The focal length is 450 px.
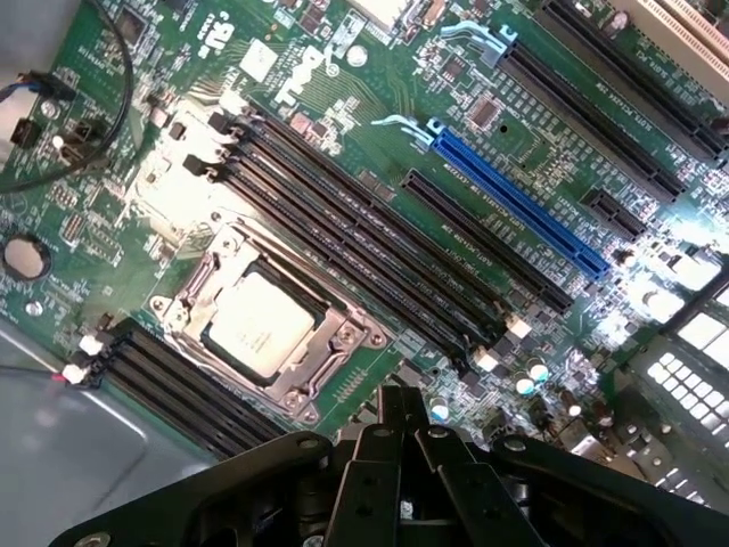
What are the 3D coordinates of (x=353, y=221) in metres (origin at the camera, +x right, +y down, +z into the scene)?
(-0.004, -0.025, 0.195)

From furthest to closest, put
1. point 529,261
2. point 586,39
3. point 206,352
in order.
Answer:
point 206,352
point 529,261
point 586,39

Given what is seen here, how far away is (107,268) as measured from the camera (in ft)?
0.72

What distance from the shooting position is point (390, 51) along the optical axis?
179mm

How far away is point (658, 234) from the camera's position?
18.7cm

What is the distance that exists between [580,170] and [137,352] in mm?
224

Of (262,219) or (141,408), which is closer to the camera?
(262,219)

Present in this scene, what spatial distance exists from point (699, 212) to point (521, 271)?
0.08m

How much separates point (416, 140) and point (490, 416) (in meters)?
0.14

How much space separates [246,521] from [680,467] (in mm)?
167

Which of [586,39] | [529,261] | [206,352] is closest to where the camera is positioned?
[586,39]

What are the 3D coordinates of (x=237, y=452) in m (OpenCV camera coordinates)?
(-0.068, 0.094, 0.240)

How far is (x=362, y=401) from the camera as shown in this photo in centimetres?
22.4

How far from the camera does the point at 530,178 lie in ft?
0.61

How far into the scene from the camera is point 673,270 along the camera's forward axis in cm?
19.0

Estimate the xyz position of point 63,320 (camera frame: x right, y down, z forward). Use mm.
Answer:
(-157, 22, 232)

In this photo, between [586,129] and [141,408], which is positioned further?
[141,408]

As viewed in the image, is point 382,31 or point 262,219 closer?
point 382,31

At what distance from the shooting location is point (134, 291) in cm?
22.2

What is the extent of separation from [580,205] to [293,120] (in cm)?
12.6

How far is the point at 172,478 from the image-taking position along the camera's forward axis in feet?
0.75

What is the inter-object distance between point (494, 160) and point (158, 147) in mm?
148

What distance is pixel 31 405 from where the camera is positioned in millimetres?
212
